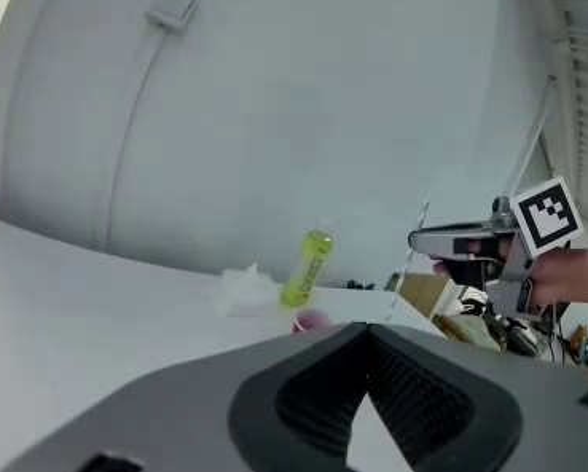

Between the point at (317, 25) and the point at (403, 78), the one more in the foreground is the point at (317, 25).
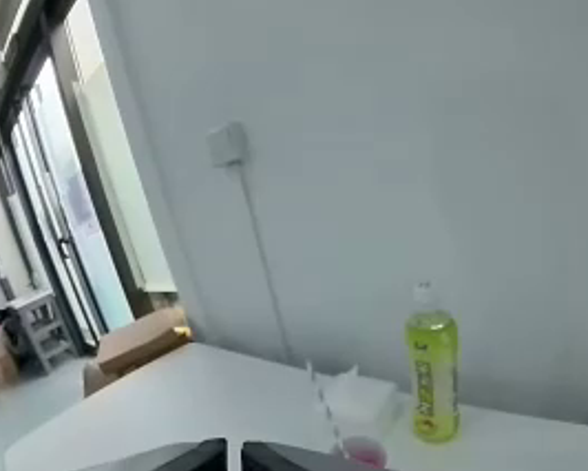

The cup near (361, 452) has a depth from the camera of 0.336 m.
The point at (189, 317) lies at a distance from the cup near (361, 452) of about 0.765 m.
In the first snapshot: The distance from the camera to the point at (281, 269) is 0.766 m.
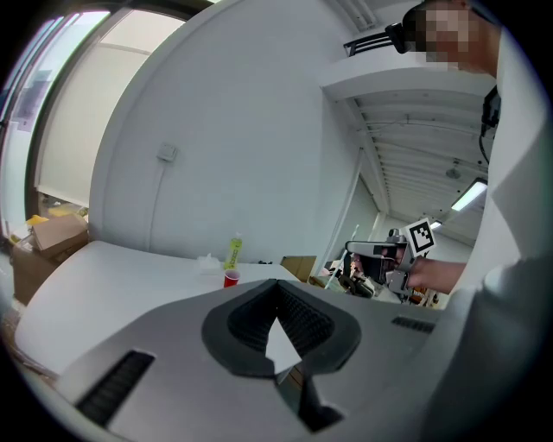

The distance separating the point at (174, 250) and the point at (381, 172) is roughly 3.658 m.
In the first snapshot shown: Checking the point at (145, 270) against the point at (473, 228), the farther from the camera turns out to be the point at (145, 270).
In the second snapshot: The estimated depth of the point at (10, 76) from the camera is 1.787 m.
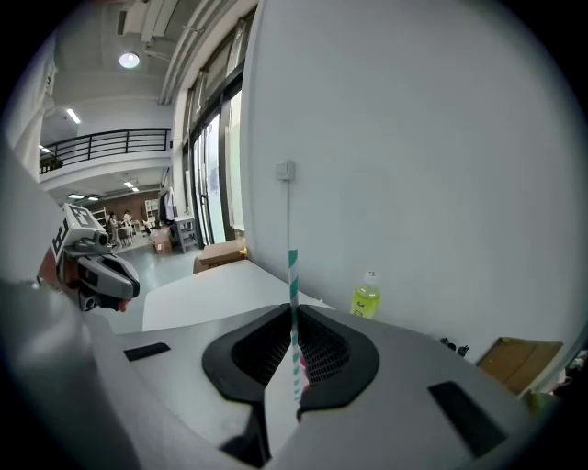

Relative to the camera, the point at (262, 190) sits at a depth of 0.707 m.
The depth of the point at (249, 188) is 0.761 m.
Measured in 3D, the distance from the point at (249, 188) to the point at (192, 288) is 0.602 m.
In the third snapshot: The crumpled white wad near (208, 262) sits 0.551 m from the camera.
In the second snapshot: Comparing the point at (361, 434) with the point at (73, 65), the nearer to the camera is the point at (361, 434).
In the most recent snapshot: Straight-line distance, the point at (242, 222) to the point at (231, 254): 0.721 m.
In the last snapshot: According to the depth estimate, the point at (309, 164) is 0.516 m from the camera.
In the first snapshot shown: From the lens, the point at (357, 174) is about 0.706 m away.
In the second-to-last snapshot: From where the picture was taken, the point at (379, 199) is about 3.643 m away.
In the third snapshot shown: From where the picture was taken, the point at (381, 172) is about 2.393 m away.
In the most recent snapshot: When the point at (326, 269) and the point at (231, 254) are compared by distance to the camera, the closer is the point at (326, 269).
